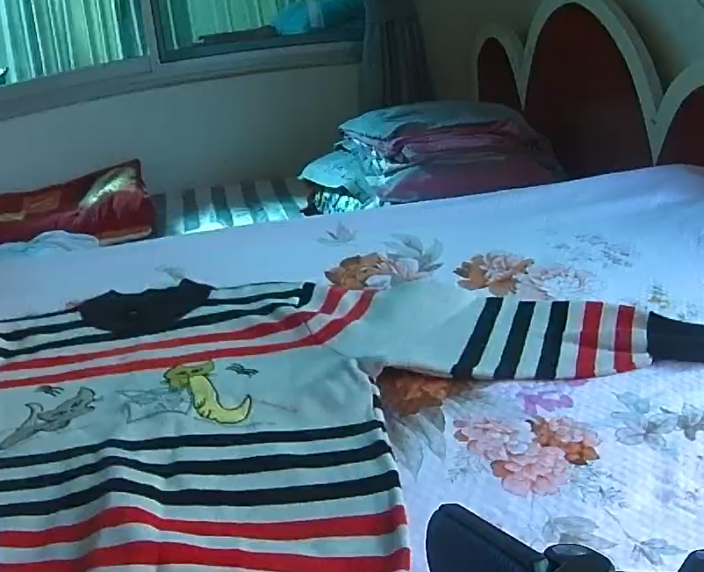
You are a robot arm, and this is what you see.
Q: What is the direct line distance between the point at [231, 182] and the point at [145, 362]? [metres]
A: Around 1.70 meters.
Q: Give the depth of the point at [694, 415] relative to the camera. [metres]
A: Around 0.50 meters.
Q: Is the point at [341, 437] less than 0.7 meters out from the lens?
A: Yes.
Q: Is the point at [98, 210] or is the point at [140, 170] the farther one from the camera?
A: The point at [140, 170].
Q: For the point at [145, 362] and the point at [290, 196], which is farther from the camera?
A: The point at [290, 196].
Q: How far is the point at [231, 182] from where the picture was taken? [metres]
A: Around 2.25 meters.
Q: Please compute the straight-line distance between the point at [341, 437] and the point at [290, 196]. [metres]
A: Around 1.61 meters.
